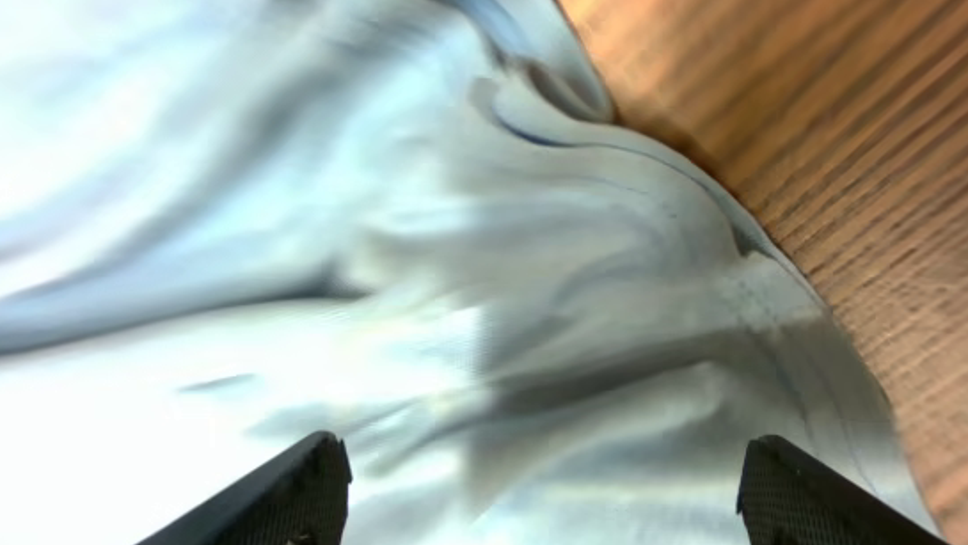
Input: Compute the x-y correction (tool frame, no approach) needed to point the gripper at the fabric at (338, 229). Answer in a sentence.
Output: To face the fabric head-on, the hand should translate 52 millimetres left and 16 millimetres up.
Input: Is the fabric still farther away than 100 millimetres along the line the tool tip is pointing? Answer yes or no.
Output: no
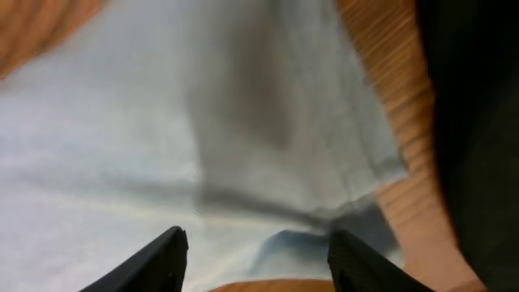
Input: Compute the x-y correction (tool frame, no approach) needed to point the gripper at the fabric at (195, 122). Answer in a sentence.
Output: To face the fabric at (195, 122) head-on, the hand should translate 32 millimetres left and 25 millimetres up.
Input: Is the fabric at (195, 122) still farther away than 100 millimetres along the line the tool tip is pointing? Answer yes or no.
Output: no
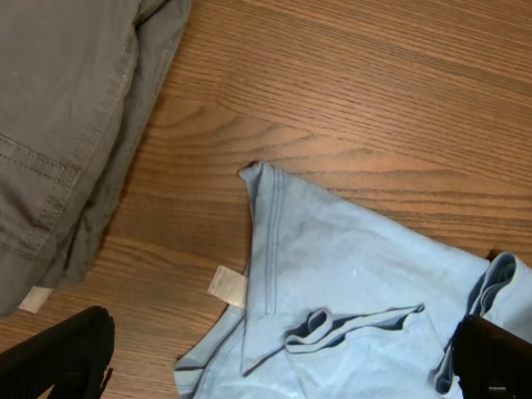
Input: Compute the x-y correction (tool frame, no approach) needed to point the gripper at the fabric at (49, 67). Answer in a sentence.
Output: To face the fabric at (49, 67) head-on, the hand should translate 130 millimetres left and 52 millimetres up.
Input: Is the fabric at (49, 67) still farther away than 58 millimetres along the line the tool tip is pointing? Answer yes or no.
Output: yes
